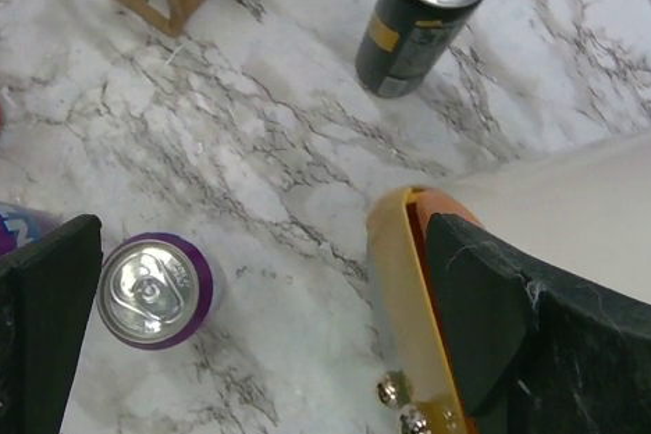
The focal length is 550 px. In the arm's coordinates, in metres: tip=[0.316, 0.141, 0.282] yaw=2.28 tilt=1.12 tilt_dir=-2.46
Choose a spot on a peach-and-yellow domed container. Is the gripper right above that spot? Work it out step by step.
Peach-and-yellow domed container: pixel (622, 238)
Spot straight below the gripper: (256, 265)
Offset right in the image: about 0.125 m
Offset up in the image: about -0.002 m
Image right, in the arm's axes = (cos(yaw), sin(yaw)) = (cos(2.28), sin(2.28)) = (-0.651, 0.759)
Image up, in the arm's axes = (-sin(yaw), cos(yaw)) = (-0.759, -0.651)
Move = offset right * image right + offset up * image up = 0.125 * (-0.651, 0.759) + (-0.002) * (-0.759, -0.651) = (-0.080, 0.096) m
Goal = tip + move = (0.316, 0.141) + (-0.080, 0.096) = (0.236, 0.237) m
Distance to move = sqrt((-0.080)^2 + 0.096^2) = 0.125 m
Lined up (within 0.02 m)? 0.125 >= 0.02, so no
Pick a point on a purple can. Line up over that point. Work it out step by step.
Purple can: pixel (155, 290)
Spot straight below the gripper: (256, 265)
Offset right in the image: about -0.055 m
Offset up in the image: about -0.017 m
Image right, in the arm's axes = (cos(yaw), sin(yaw)) = (cos(2.28), sin(2.28)) = (-0.651, 0.759)
Image up, in the arm's axes = (-sin(yaw), cos(yaw)) = (-0.759, -0.651)
Move = offset right * image right + offset up * image up = -0.055 * (-0.651, 0.759) + (-0.017) * (-0.759, -0.651) = (0.049, -0.031) m
Goal = tip + move = (0.316, 0.141) + (0.049, -0.031) = (0.365, 0.110) m
Distance to move = sqrt(0.049^2 + (-0.031)^2) = 0.058 m
Lined up before the move (within 0.02 m)? 0.058 >= 0.02, so no
